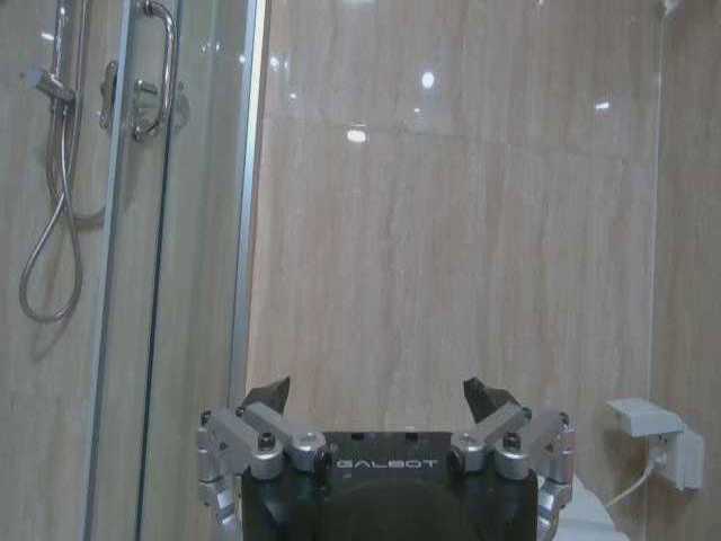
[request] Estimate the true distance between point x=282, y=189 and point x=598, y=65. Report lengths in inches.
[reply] ~35.0 inches.
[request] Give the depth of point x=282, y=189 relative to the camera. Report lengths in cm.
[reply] ~96.0 centimeters.
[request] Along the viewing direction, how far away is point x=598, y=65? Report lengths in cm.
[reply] ~97.0 centimeters.
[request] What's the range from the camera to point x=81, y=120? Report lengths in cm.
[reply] ~94.4 centimeters.
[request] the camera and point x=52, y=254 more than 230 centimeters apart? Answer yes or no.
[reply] No.
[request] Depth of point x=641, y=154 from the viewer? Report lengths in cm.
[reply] ~96.4 centimeters.
